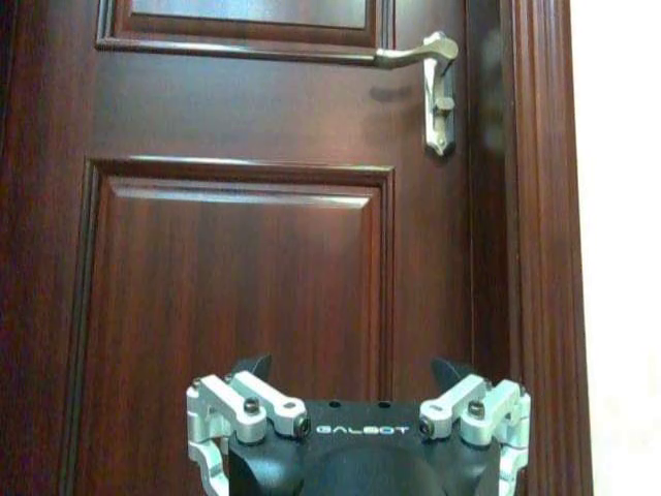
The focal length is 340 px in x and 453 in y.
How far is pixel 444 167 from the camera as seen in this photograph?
51.3 centimetres

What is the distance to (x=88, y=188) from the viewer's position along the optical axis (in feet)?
1.59

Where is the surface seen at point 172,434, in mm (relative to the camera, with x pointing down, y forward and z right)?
(190, 462, -223)

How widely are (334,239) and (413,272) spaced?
0.12 m

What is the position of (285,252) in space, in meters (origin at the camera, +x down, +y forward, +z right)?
(0.001, 0.493, -0.072)

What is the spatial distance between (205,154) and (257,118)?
8.8 centimetres

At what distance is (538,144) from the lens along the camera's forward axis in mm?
398

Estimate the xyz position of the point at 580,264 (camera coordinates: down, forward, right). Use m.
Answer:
(0.011, 0.378, 0.278)

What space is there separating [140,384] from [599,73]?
692mm

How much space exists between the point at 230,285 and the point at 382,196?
0.800ft

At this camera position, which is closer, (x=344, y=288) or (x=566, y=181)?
(x=566, y=181)

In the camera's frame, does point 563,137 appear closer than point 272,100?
Yes

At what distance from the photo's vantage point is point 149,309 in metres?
0.47

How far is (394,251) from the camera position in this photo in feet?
1.64

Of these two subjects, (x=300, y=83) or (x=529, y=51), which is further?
(x=300, y=83)

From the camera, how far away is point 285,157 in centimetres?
50.3

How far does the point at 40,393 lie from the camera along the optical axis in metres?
0.45

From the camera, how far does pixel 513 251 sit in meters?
0.40

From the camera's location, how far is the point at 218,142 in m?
0.50

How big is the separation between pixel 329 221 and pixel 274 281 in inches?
4.13

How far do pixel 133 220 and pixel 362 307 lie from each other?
0.34 meters
